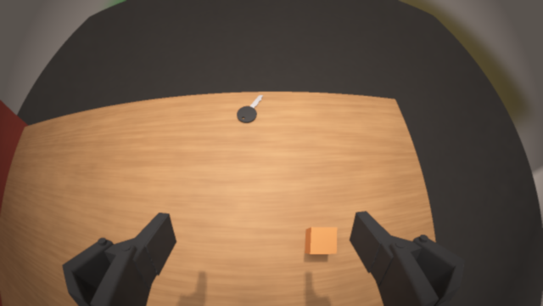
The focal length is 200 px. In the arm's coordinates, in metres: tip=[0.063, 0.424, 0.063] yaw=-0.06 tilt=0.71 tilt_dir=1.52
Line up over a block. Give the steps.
Block: pixel (321, 240)
Going straight down, the gripper lands at: (263, 238)
Gap right in the image ≈ 0.056 m
Gap up in the image ≈ -0.007 m
Image right, in the arm's axes = (cos(yaw), sin(yaw)) = (cos(-0.06), sin(-0.06)) = (0.998, -0.060)
Image up, in the arm's axes = (-sin(yaw), cos(yaw)) = (0.060, 0.998)
Move = gap right × image right + gap up × image up = 0.056 × (0.998, -0.060) + (-0.007) × (0.060, 0.998) = (0.055, -0.010) m
New position = tip + move = (0.063, 0.424) + (0.055, -0.010) = (0.118, 0.414) m
Length of the move = √(0.055² + (-0.010)²) = 0.056 m
Lined up already (within 0.02 m)? 0.056 ≥ 0.02, so no
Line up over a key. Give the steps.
Key: pixel (249, 111)
Going straight down, the gripper lands at: (263, 238)
Gap right in the image ≈ -0.019 m
Gap up in the image ≈ 0.165 m
Image right, in the arm's axes = (cos(yaw), sin(yaw)) = (cos(-0.06), sin(-0.06)) = (0.998, -0.060)
Image up, in the arm's axes = (-sin(yaw), cos(yaw)) = (0.060, 0.998)
Move = gap right × image right + gap up × image up = -0.019 × (0.998, -0.060) + 0.165 × (0.060, 0.998) = (-0.009, 0.166) m
New position = tip + move = (0.063, 0.424) + (-0.009, 0.166) = (0.054, 0.590) m
Length of the move = √((-0.009)² + 0.166²) = 0.166 m
Lined up already (within 0.02 m)? 0.166 ≥ 0.02, so no
